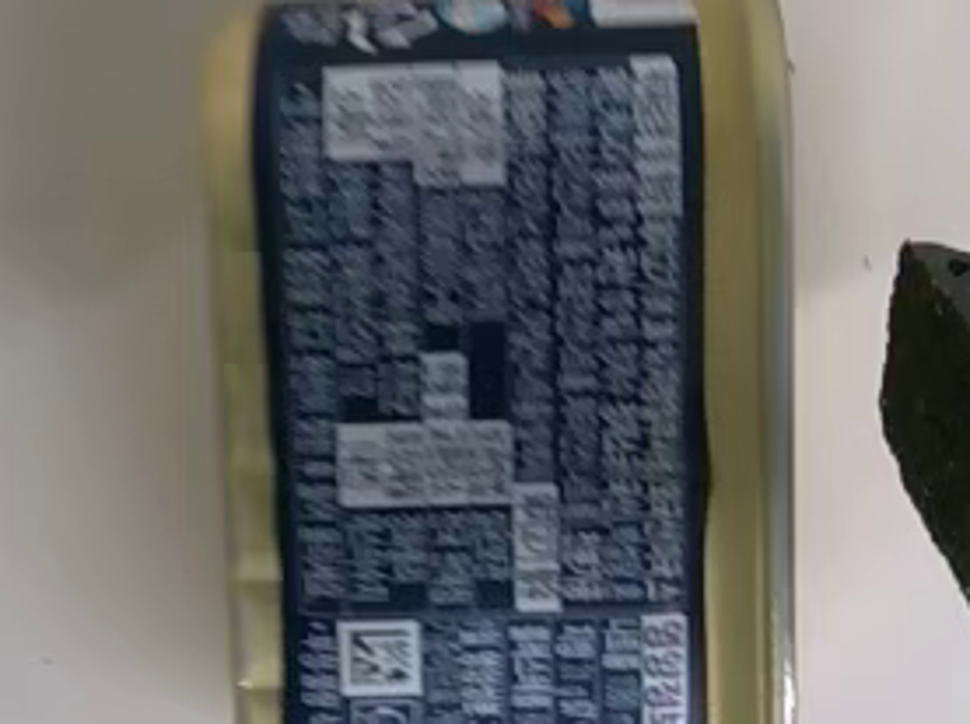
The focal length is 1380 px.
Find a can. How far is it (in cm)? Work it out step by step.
Pixel: (499, 211)
Endpoints: (224, 469), (788, 464)
Span in the image = √((788 - 224)² + (469 - 464)²) = 564 px
Real span ≈ 4.9 cm
Distance = focal length × real span / span in the image = 1380 × 4.9 / 564 = 12.0 cm
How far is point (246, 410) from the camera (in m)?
0.12
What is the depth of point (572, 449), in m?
0.12
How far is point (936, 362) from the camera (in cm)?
10.8
